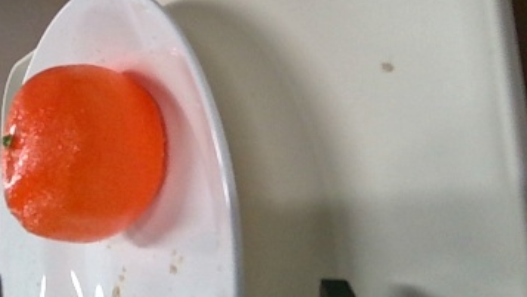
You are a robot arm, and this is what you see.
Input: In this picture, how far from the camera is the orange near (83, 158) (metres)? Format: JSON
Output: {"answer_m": 0.21}
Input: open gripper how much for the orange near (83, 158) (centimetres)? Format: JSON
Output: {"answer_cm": 7}
